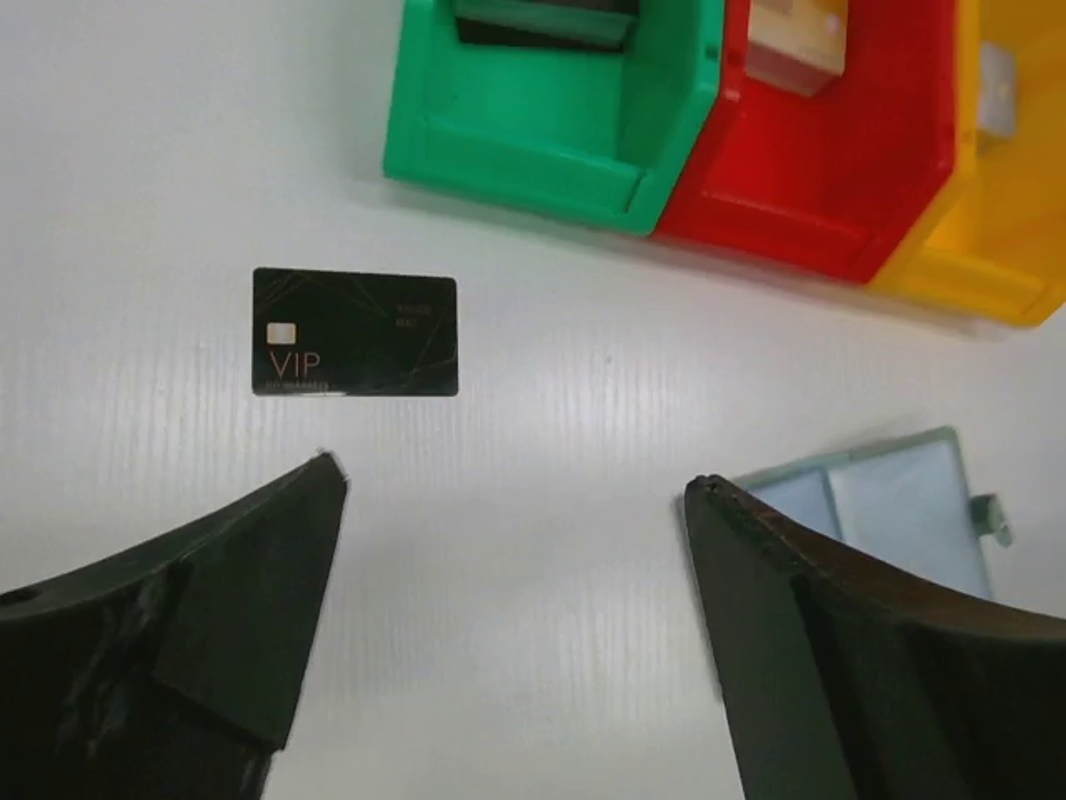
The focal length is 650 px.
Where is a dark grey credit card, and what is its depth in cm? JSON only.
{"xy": [360, 334], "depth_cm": 28.0}
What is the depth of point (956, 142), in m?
0.29
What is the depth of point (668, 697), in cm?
30.4
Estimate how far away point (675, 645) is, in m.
0.31
